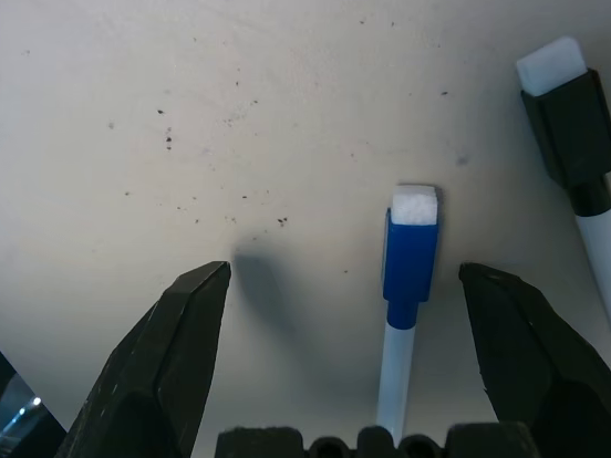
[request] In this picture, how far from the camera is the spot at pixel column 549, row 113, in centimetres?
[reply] 10.6 centimeters
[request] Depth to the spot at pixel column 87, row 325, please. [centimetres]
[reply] 16.8 centimeters
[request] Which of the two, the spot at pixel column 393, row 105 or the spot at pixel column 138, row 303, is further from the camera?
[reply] The spot at pixel column 138, row 303
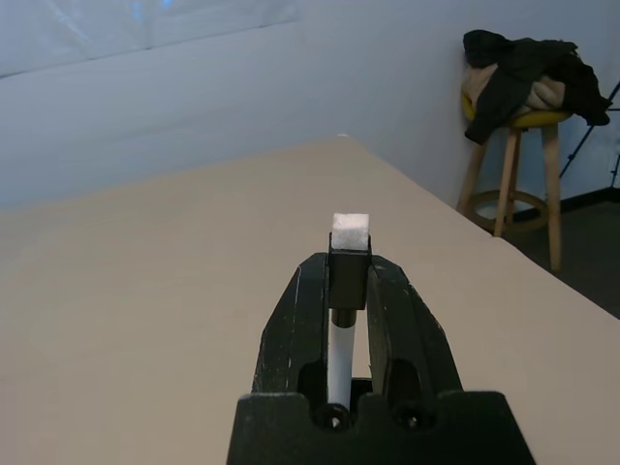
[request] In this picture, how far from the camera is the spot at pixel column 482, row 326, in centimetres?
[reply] 37.1 centimeters
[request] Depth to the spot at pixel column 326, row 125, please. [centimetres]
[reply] 134.4 centimeters
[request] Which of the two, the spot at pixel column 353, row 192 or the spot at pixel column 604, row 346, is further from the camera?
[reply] The spot at pixel column 353, row 192
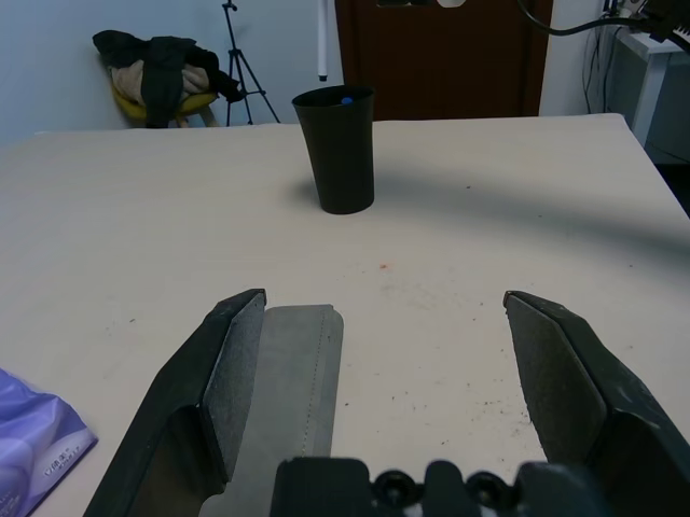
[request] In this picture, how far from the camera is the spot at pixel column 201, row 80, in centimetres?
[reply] 149.1 centimeters
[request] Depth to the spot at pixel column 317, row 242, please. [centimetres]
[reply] 40.0 centimeters
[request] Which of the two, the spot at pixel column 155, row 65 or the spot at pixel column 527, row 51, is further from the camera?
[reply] The spot at pixel column 527, row 51
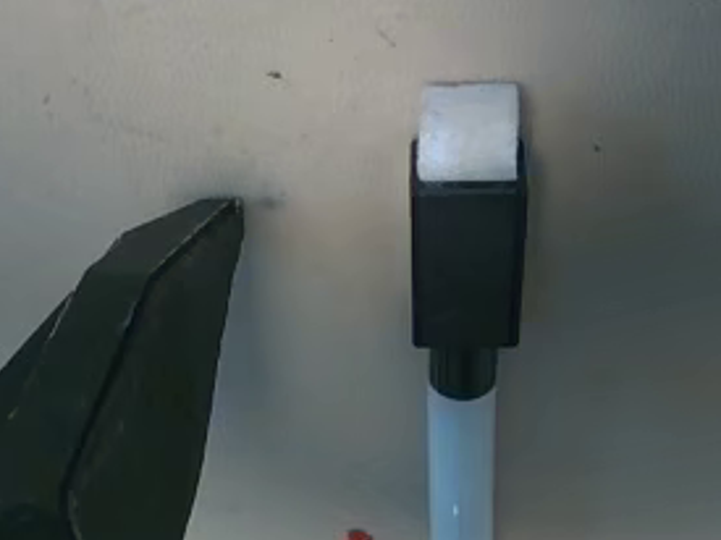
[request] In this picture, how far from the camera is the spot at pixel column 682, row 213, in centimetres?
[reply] 11.4 centimeters
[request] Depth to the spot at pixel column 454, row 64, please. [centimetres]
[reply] 10.3 centimeters
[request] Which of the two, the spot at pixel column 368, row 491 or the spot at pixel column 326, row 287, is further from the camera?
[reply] The spot at pixel column 368, row 491
